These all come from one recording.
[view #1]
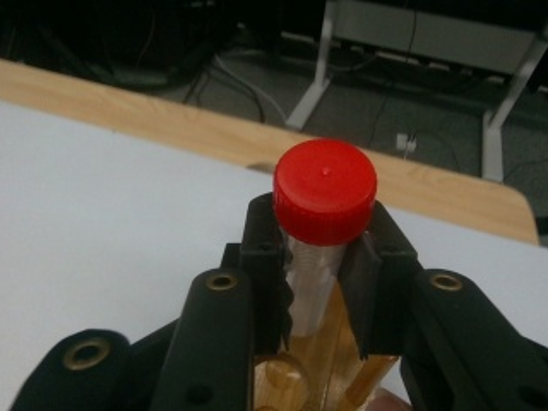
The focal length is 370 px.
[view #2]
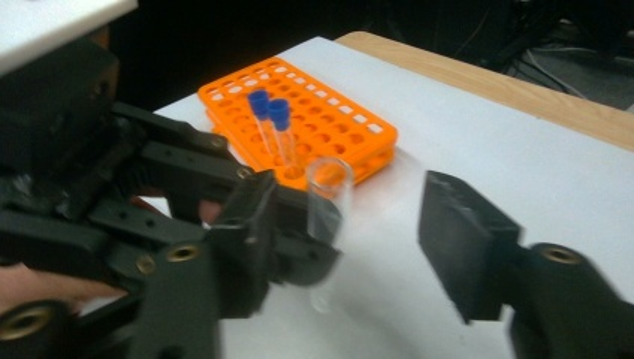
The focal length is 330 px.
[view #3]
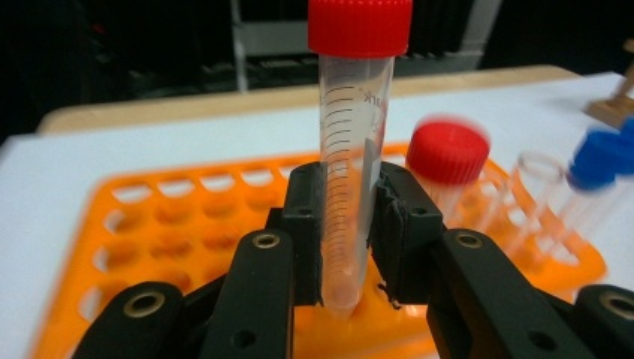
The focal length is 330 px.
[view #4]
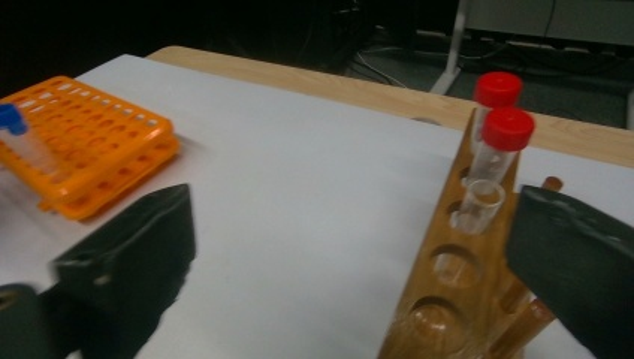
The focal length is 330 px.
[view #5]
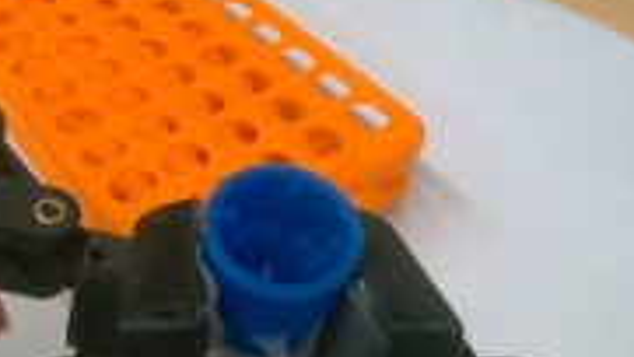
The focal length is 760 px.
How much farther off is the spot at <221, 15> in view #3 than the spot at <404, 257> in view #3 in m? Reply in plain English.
Depth difference is 1.738 metres.
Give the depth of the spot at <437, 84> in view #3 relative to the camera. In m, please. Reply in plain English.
Roughly 0.498 metres from the viewpoint.
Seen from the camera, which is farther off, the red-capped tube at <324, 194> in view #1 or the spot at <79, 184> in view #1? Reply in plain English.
I think the spot at <79, 184> in view #1.
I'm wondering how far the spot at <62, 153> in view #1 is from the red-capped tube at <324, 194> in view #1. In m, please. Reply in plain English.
My estimate is 0.328 metres.
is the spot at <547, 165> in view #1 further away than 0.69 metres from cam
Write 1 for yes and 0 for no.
1
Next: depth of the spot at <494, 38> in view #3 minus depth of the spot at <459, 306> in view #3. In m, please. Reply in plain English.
Something like 1.269 metres.
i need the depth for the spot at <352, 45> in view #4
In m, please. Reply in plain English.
1.839 metres or so.
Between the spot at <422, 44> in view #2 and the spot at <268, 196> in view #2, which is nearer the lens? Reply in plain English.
The spot at <268, 196> in view #2 is the nearer one.
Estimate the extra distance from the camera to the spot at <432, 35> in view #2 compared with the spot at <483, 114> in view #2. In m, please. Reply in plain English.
Depth difference is 1.063 metres.
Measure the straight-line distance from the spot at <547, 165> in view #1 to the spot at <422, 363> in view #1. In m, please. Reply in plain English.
Close to 1.701 metres.
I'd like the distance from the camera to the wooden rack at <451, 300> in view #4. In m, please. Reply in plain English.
0.136 metres or so.
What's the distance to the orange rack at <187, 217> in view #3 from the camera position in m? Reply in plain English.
The depth is 0.165 metres.
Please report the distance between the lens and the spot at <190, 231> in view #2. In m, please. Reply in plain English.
It's roughly 0.120 metres from the lens.
